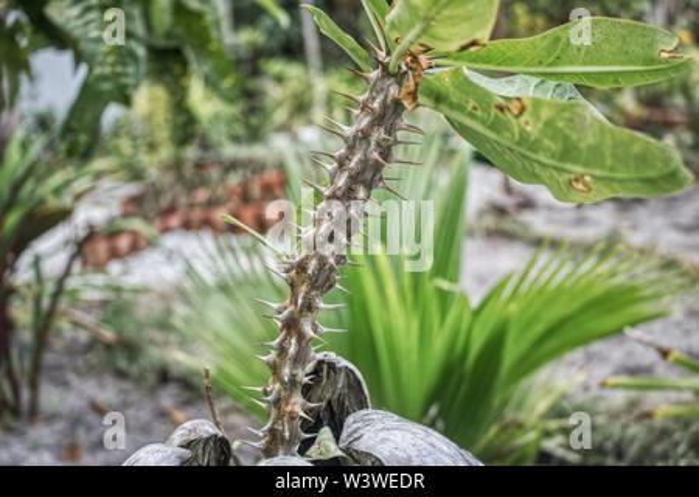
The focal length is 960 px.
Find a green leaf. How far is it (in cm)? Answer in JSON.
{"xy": [556, 143], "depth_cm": 44.4}
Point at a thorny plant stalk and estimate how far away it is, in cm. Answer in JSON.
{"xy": [330, 246], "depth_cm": 49.6}
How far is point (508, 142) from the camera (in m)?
0.462
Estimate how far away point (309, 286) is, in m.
0.501
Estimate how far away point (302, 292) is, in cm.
50.1
